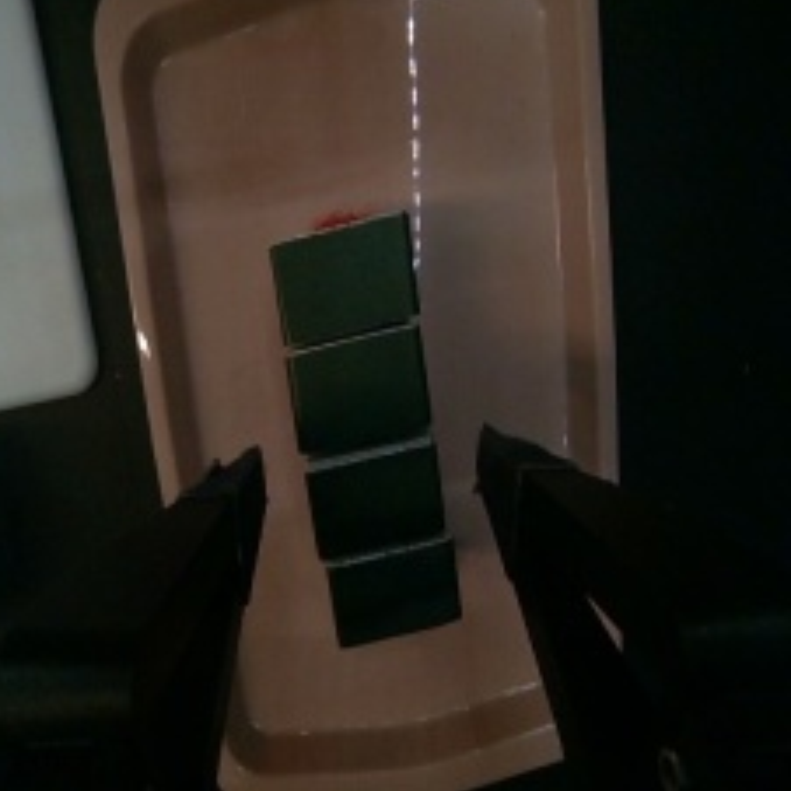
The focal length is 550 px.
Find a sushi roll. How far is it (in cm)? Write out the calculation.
Pixel: (362, 428)
Opposite edges: (294, 407), (424, 379)
Span in the image = sqrt((424 - 294)^2 + (407 - 379)^2) = 133 px
Real span: about 3.5 cm
Distance = focal length * real span / span in the image = 550 * 3.5 / 133 = 14.5 cm
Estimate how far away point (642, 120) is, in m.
0.19
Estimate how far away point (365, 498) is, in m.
0.15
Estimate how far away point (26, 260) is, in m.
0.19
